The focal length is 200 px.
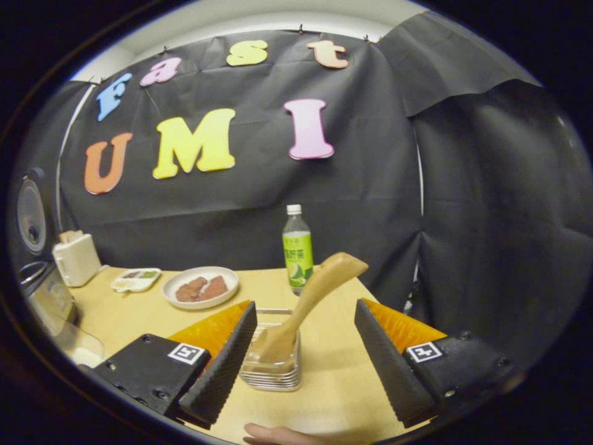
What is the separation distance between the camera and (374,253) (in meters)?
0.741

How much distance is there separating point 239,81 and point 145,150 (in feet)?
1.783

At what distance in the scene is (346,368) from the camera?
0.196 metres

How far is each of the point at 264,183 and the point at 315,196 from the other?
0.195 meters

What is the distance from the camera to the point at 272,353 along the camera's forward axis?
0.163 meters

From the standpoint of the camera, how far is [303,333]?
28.9 centimetres

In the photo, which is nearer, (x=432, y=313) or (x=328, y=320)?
(x=328, y=320)

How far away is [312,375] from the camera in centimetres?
18.9

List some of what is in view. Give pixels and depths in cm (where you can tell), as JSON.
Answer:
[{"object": "chopstick holder", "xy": [272, 366], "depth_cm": 15.3}, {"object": "wooden spoon", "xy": [311, 296]}]

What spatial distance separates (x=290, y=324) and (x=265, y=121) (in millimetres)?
790

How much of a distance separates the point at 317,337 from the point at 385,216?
1.977 feet

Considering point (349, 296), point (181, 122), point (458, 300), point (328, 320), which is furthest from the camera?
point (181, 122)

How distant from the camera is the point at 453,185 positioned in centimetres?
54.5

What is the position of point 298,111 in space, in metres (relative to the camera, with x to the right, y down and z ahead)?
(0.006, -0.516, 0.695)

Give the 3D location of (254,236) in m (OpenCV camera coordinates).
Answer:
(-0.159, 0.059, 0.729)

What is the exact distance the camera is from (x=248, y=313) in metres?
0.128

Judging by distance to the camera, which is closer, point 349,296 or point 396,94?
point 349,296

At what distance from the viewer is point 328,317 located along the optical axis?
13.08 inches
